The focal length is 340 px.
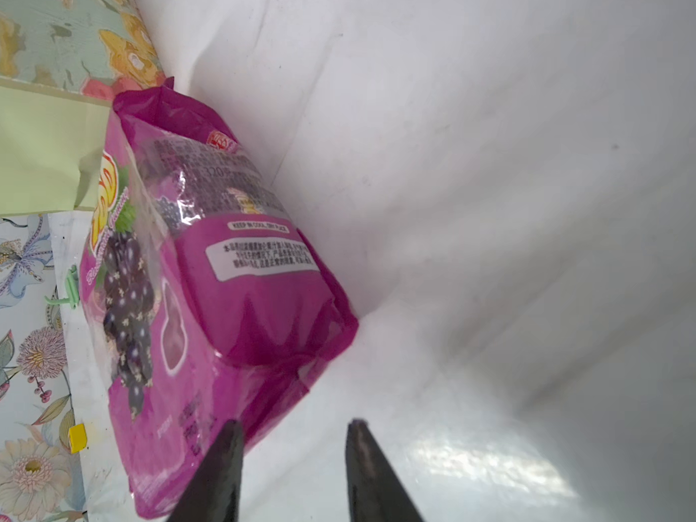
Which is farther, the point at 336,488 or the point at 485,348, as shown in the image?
the point at 336,488

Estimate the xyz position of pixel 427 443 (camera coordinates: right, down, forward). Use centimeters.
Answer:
(2.6, 5.9, 12.6)

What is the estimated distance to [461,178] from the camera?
109mm

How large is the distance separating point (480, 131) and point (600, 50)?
2.8 centimetres

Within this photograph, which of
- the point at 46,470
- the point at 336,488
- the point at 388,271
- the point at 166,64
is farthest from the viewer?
the point at 46,470

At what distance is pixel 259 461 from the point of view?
0.622 ft

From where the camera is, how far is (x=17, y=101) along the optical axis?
15.1 centimetres

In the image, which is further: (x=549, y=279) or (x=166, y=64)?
(x=166, y=64)

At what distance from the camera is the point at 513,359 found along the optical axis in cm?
10.7

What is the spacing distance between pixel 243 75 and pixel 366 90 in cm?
8.0

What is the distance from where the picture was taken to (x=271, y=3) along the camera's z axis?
14.9cm

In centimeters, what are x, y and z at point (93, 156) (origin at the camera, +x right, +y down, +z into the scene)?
(-16.9, -6.5, 19.6)

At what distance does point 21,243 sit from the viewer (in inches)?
22.02

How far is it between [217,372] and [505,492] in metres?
0.092

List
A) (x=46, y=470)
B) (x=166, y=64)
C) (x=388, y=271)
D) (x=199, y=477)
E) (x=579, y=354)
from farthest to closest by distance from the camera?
1. (x=46, y=470)
2. (x=166, y=64)
3. (x=388, y=271)
4. (x=579, y=354)
5. (x=199, y=477)

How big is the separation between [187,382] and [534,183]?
122 millimetres

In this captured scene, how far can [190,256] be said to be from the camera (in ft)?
0.335

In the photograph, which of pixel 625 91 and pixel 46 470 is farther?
pixel 46 470

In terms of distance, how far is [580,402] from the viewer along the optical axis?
9.9 cm

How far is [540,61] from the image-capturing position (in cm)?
9.5

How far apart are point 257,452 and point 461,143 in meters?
0.180

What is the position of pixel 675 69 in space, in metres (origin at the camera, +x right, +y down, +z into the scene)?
(0.067, -0.038, 0.082)

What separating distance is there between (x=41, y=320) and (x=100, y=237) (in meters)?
0.628
